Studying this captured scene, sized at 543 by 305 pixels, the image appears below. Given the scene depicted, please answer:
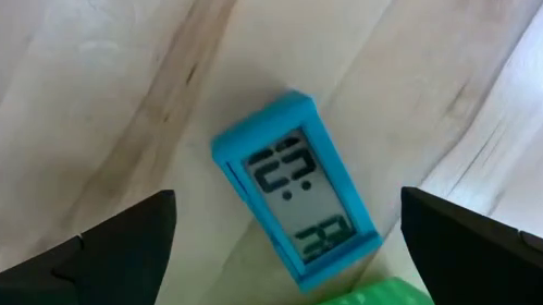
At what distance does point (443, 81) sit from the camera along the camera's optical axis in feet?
0.44

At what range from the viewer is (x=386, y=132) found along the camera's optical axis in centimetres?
13.6

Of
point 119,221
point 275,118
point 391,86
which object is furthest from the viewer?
point 391,86

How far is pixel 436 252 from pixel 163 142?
8.8 cm

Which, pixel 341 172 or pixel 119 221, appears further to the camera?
pixel 341 172

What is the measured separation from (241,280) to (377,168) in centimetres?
7.0

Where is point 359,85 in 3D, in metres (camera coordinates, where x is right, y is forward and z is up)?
(0.032, 0.127, 0.024)

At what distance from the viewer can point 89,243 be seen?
0.07 m

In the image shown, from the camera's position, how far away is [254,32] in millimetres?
114

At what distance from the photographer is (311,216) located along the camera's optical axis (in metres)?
0.12

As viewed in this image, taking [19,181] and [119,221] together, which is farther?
[19,181]

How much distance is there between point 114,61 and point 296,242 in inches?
3.31

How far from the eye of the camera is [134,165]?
0.12m

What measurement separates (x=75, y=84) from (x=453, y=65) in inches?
5.18

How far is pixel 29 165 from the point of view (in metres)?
0.11

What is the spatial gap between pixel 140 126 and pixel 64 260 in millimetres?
60

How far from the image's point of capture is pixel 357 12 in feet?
0.39

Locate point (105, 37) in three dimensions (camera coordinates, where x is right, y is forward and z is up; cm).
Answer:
(-5.0, 10.5, 3.5)

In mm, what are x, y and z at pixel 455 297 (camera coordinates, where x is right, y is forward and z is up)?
(43, 84, -34)

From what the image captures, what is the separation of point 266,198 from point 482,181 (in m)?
0.10

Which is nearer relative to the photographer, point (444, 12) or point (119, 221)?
point (119, 221)

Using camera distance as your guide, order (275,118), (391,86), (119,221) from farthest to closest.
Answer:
(391,86) → (275,118) → (119,221)

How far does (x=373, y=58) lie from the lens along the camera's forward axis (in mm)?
125
